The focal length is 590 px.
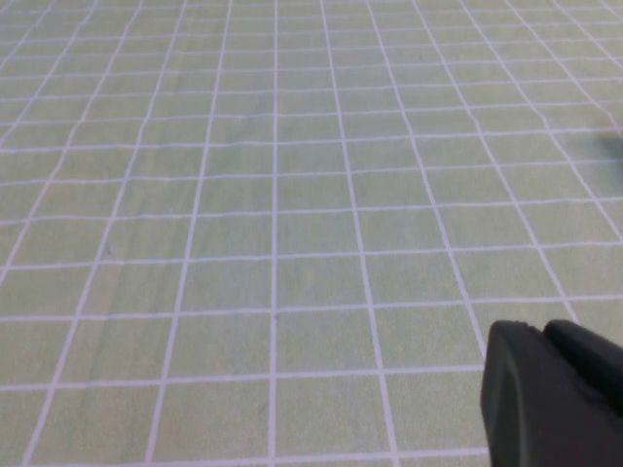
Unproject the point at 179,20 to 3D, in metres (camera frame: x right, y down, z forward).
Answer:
(-0.141, -0.243, 0.650)

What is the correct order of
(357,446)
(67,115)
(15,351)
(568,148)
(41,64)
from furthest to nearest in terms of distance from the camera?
(41,64) > (67,115) > (568,148) > (15,351) > (357,446)

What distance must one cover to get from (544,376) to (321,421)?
194 mm

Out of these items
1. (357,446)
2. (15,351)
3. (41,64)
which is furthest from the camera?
(41,64)

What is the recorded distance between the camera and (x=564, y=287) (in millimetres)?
325

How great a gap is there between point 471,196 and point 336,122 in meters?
0.14

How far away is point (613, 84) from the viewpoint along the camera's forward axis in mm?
496

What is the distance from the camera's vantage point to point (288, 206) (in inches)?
15.36

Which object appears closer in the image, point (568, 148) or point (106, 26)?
point (568, 148)

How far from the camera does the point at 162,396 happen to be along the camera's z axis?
0.28m

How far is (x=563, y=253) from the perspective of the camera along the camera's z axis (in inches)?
13.59

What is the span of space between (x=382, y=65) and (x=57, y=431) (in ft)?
1.36

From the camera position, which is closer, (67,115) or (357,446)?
(357,446)

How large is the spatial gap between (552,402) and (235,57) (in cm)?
53.8

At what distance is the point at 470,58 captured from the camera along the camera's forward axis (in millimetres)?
546

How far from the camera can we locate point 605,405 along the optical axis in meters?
0.08

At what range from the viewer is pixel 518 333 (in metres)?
0.10

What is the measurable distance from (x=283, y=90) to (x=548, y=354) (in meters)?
0.45

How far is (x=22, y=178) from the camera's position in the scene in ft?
1.39

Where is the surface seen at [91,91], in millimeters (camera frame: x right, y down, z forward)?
(-191, -133, 525)

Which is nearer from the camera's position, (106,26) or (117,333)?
(117,333)

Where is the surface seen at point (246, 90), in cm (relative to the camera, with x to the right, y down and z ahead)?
(-5.4, -13.3, 51.8)

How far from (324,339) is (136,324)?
102 mm
